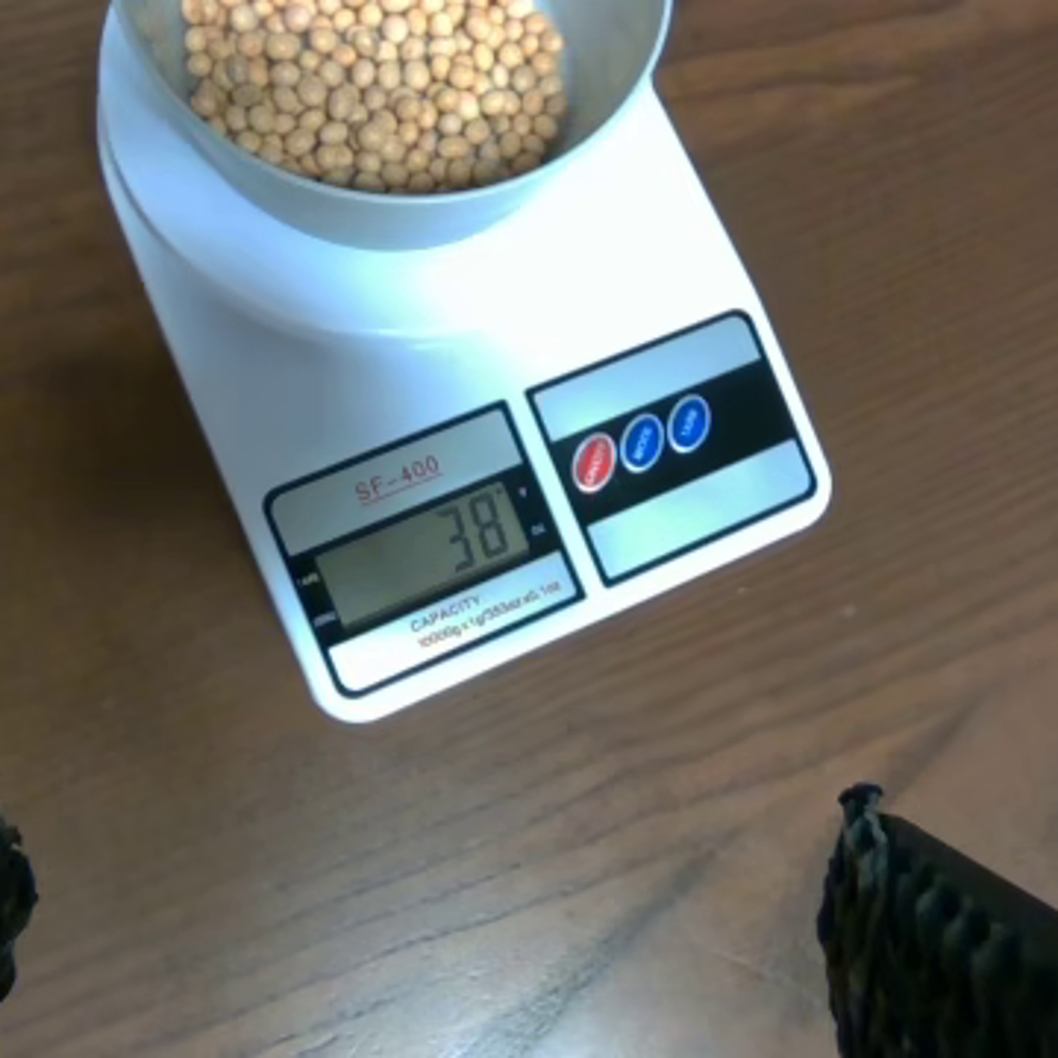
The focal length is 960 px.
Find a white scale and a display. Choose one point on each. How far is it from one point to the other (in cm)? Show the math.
White scale: at (501, 412), depth: about 24.7 cm
Display: at (448, 542), depth: about 24.2 cm
Offset across the image: about 3.6 cm
Depth offset = 24.7 - 24.2 = 0.5 cm
Total distance = sqrt(offset across the image^2 + depth offset^2) = sqrt(3.6^2 + 0.5^2) = 3.6 cm
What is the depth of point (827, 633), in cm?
26.7
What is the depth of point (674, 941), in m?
0.246
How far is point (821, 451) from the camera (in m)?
0.260
